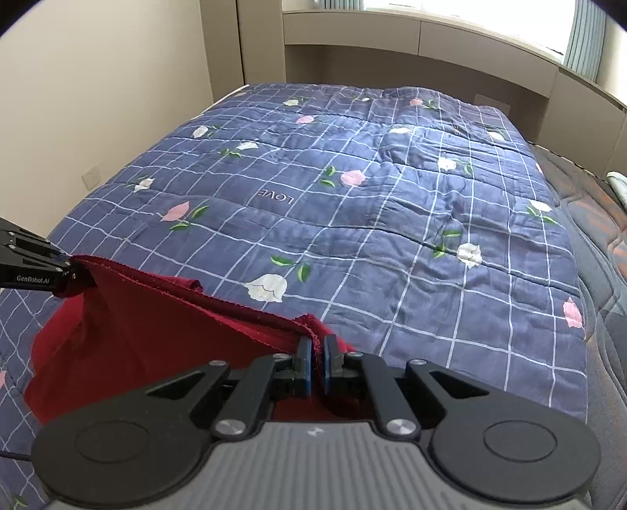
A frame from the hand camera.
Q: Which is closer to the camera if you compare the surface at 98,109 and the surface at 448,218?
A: The surface at 448,218.
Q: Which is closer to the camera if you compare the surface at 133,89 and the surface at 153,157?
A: The surface at 153,157.
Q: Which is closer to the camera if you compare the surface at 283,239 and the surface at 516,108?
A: The surface at 283,239.
